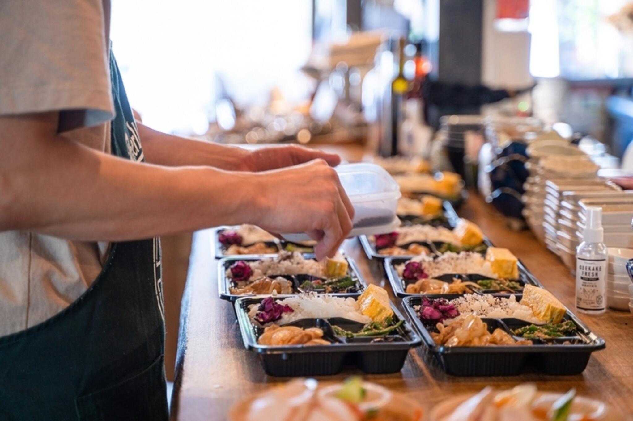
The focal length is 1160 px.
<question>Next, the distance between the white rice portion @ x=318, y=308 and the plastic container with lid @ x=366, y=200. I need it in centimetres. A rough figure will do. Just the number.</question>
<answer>28</answer>
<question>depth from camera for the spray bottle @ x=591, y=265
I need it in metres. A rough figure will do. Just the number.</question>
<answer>1.57</answer>
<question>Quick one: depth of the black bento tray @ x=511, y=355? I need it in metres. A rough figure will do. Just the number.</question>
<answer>1.38</answer>
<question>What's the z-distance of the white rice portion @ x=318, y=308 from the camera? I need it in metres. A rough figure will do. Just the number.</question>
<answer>1.49</answer>
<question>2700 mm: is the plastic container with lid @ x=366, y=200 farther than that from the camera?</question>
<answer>no</answer>
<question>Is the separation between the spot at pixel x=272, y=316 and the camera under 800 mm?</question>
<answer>no</answer>
